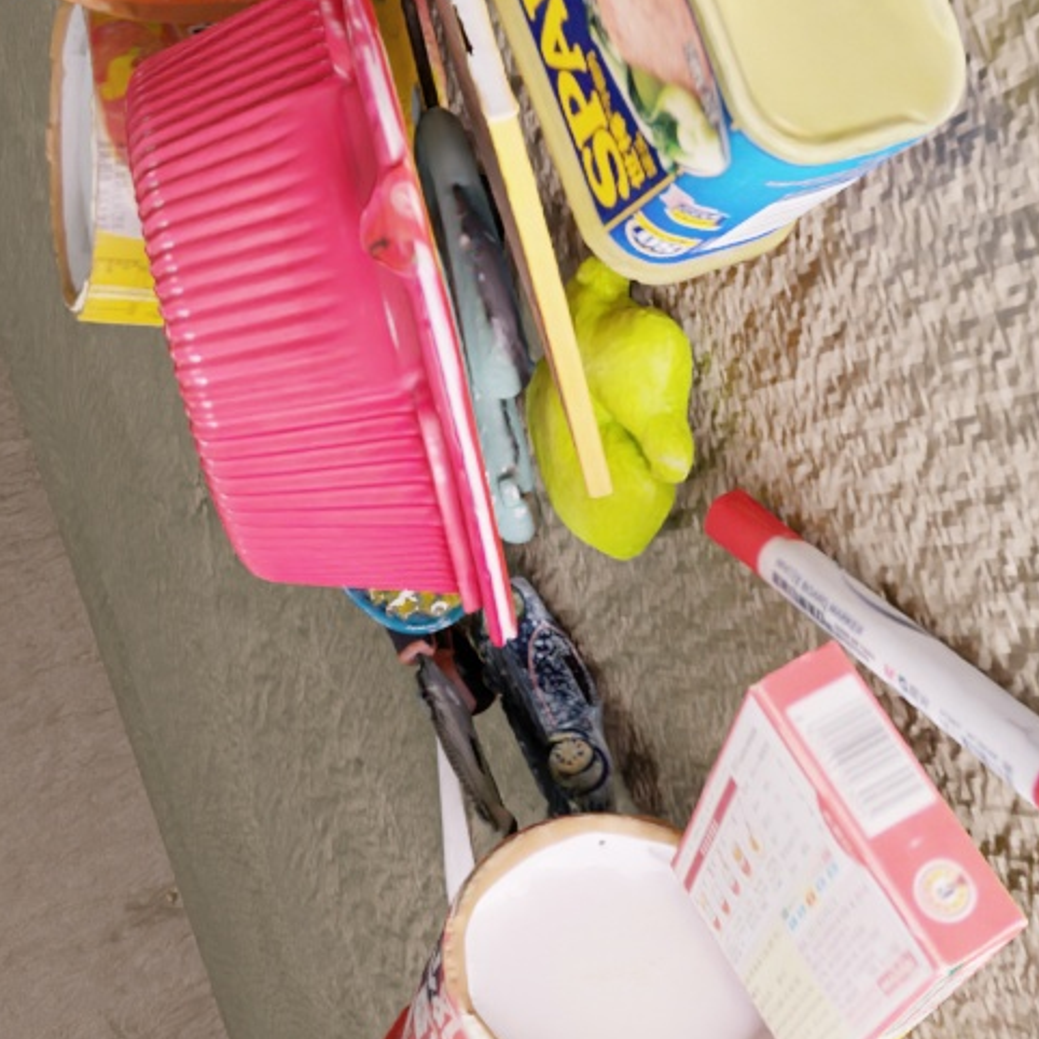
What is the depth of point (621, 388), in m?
0.55
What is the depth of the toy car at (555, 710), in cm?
70.3
